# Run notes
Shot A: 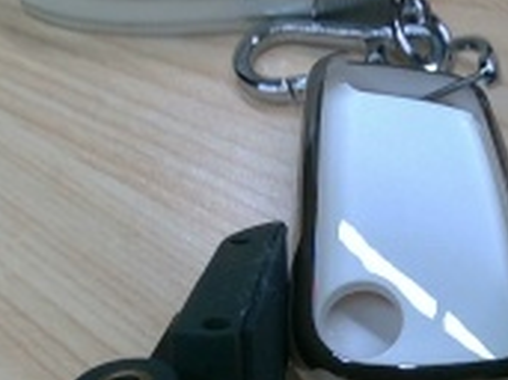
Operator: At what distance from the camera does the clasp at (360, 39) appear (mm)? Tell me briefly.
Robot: Estimated at 143 mm.
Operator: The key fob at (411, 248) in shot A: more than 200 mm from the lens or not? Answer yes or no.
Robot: no
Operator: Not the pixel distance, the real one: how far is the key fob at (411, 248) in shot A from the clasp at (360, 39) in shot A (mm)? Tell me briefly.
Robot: Just about 68 mm.
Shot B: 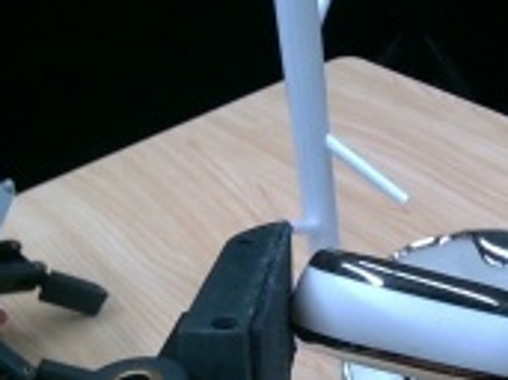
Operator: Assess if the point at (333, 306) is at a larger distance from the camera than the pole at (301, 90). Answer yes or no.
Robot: no
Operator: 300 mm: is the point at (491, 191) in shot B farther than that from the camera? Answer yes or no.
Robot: yes
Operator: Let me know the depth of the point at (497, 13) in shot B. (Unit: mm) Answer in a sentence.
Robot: It's about 1510 mm away.
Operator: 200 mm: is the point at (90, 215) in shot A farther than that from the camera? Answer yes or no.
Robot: no
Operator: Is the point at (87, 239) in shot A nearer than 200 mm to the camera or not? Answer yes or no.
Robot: yes
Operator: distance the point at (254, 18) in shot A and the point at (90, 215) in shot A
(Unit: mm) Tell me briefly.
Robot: ~57 mm
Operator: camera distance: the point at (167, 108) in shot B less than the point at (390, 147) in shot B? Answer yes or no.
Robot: no
